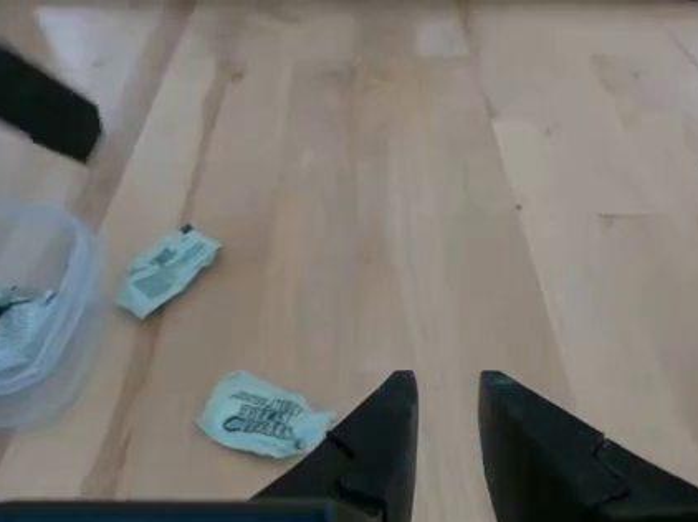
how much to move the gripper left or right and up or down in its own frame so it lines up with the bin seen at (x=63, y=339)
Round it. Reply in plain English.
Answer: It's 16 centimeters left and 4 centimeters down.
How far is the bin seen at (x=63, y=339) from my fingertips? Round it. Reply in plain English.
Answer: The gap is 21 centimeters.
